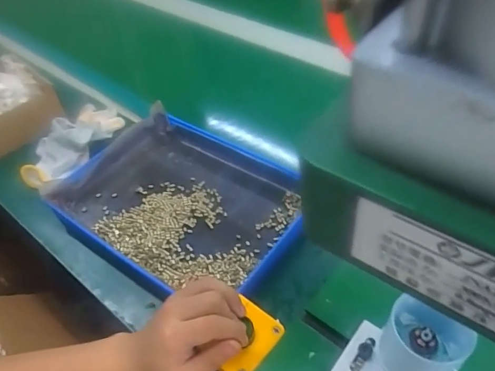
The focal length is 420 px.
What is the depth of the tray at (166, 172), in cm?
58.2
